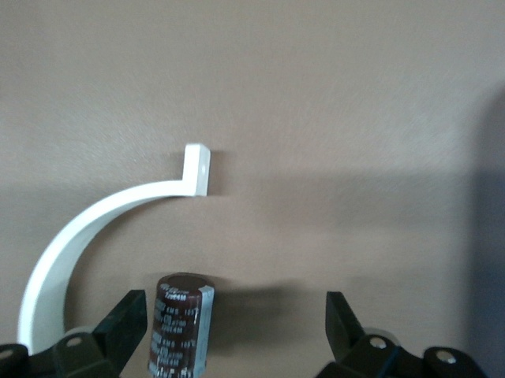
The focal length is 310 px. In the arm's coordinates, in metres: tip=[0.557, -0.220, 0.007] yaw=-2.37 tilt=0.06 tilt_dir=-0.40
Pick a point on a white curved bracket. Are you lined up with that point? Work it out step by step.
White curved bracket: pixel (41, 328)
Spot straight below the gripper: (237, 300)
Error right in the picture ~ -0.102 m
Error up in the picture ~ -0.008 m
Picture right, in the arm's axes = (cos(yaw), sin(yaw)) = (cos(-2.37), sin(-2.37)) = (-0.717, -0.697)
Picture up, in the arm's axes = (-sin(yaw), cos(yaw)) = (0.697, -0.717)
Move = error right * picture right + error up * picture up = -0.102 * (-0.717, -0.697) + (-0.008) * (0.697, -0.717) = (0.068, 0.077) m
New position = tip + move = (0.557, -0.220) + (0.068, 0.077) = (0.625, -0.143) m
Distance to move = sqrt(0.068**2 + 0.077**2) = 0.103 m
Lined up (within 0.02 m)? 0.103 >= 0.02, so no
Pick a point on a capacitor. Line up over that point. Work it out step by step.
Capacitor: pixel (185, 294)
Spot straight below the gripper: (237, 300)
Error right in the picture ~ -0.023 m
Error up in the picture ~ 0.014 m
Picture right, in the arm's axes = (cos(yaw), sin(yaw)) = (cos(-2.37), sin(-2.37)) = (-0.717, -0.697)
Picture up, in the arm's axes = (-sin(yaw), cos(yaw)) = (0.697, -0.717)
Move = error right * picture right + error up * picture up = -0.023 * (-0.717, -0.697) + 0.014 * (0.697, -0.717) = (0.026, 0.006) m
New position = tip + move = (0.557, -0.220) + (0.026, 0.006) = (0.583, -0.214) m
Distance to move = sqrt(0.026**2 + 0.006**2) = 0.027 m
Lined up to begin with (within 0.02 m)? 0.027 >= 0.02, so no
